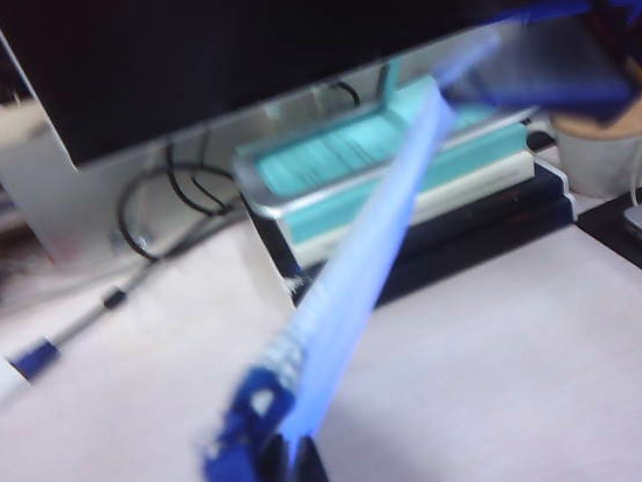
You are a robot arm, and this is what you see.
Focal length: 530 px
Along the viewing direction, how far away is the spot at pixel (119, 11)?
0.390m
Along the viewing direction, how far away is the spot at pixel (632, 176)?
0.522m
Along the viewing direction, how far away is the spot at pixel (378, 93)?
0.586m
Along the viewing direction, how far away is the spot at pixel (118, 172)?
0.622m
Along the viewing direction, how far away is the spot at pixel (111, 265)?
0.645m
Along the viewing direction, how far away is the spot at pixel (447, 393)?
0.398m
